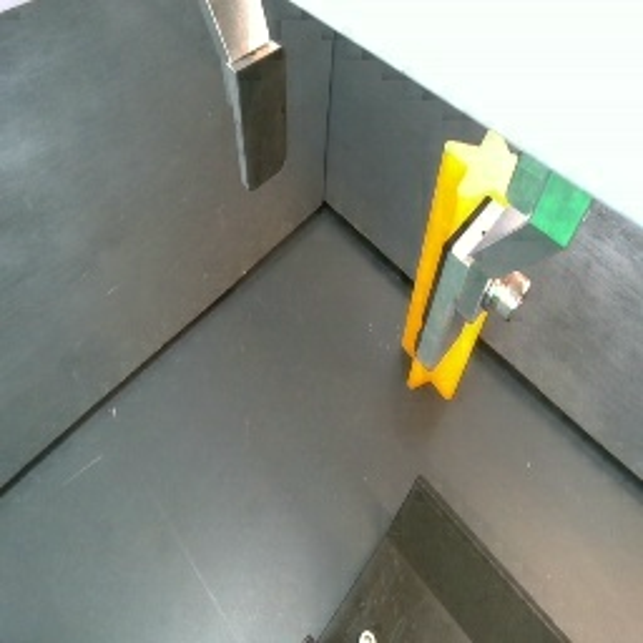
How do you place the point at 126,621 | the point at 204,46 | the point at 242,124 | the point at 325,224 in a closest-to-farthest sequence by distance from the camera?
the point at 242,124 → the point at 126,621 → the point at 204,46 → the point at 325,224

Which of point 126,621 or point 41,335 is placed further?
point 41,335

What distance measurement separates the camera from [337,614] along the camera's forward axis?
24.4 cm

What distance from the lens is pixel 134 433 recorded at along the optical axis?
306 mm

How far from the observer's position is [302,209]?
1.303 ft

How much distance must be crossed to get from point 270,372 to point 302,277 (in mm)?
83

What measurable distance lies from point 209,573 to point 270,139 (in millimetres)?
215

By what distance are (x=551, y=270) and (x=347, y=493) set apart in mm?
203

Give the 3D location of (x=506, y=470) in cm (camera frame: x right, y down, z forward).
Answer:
(14.3, 8.2, 29.0)

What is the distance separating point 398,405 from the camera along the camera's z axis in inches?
12.39

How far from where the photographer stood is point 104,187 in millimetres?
305

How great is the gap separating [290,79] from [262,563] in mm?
322

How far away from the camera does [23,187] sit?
279mm

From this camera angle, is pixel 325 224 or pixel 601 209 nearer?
pixel 601 209

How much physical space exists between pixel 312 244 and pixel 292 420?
14.5 cm

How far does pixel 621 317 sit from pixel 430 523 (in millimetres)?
181

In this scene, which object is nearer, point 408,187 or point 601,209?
point 601,209

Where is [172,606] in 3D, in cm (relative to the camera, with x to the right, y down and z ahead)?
(-9.2, 13.7, 25.2)

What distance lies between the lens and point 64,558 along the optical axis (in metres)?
0.265

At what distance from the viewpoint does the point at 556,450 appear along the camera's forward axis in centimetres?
29.6

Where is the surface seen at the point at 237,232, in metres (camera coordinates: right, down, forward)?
(-0.070, -0.064, 0.362)

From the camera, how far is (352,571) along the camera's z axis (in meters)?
0.261

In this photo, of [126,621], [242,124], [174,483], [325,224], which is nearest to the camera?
[242,124]
